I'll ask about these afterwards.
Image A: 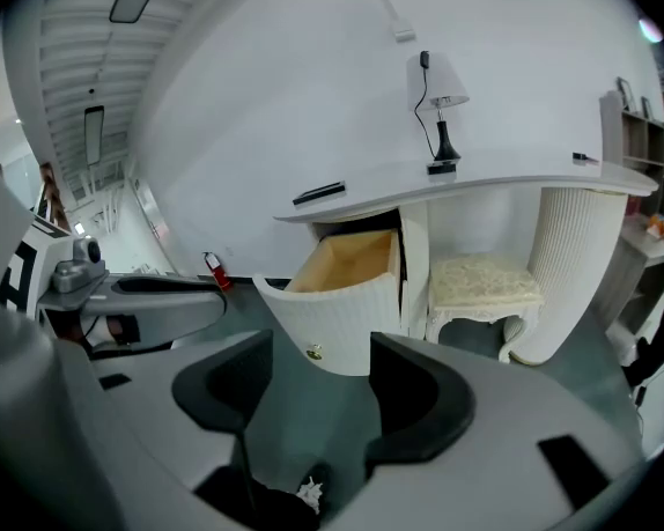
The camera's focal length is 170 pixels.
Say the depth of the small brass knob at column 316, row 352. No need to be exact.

From the lens, the small brass knob at column 316, row 352 is about 11 inches away.

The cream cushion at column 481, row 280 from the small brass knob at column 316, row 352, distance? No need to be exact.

A straight line from the cream cushion at column 481, row 280 to the small brass knob at column 316, row 352 would be 21 inches long.

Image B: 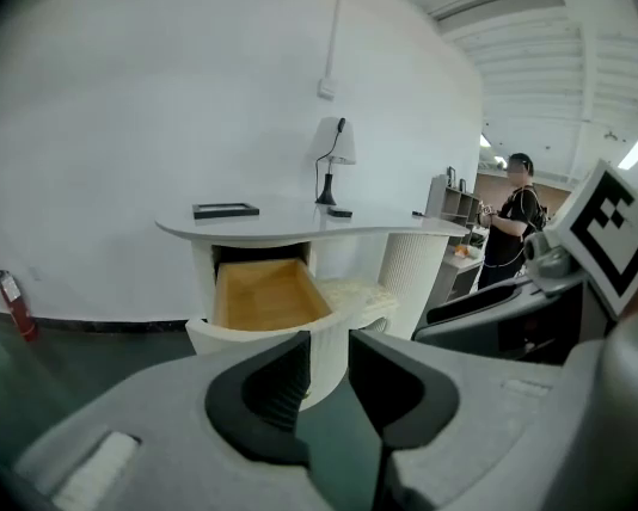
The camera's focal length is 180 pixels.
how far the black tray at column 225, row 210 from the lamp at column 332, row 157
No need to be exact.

The lamp at column 332, row 157 lies at a distance from the black tray at column 225, row 210 of about 18 inches.

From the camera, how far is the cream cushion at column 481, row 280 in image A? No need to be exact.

The photo places the cream cushion at column 481, row 280 in image A at a depth of 18 inches.

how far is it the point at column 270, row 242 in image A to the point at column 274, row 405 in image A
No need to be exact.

The straight-line distance between the point at column 270, row 242 in image A and the point at column 274, row 405 in image A is 41 inches.

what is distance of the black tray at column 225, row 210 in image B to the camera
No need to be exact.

The distance between the camera and the black tray at column 225, row 210 in image B comes out to 16 inches.

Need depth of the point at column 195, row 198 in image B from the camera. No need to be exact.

From where the picture was taken, the point at column 195, row 198 in image B is about 28 inches away.

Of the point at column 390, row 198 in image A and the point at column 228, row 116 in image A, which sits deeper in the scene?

Of the point at column 390, row 198 in image A and the point at column 228, row 116 in image A, the more distant from the viewpoint is the point at column 228, row 116 in image A.

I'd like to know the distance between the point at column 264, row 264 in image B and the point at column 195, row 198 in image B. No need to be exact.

The point at column 264, row 264 in image B and the point at column 195, row 198 in image B are 21 inches apart.

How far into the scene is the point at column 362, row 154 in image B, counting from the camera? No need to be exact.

The point at column 362, row 154 in image B has a depth from the camera of 37 inches.

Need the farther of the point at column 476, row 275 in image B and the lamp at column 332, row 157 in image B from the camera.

Of the point at column 476, row 275 in image B and the lamp at column 332, row 157 in image B, the more remote from the camera is the point at column 476, row 275 in image B.

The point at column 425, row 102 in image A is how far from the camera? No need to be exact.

The z-distance from the camera to the point at column 425, row 102 in image A is 15 inches.

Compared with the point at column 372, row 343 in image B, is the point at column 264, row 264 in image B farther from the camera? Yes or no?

yes

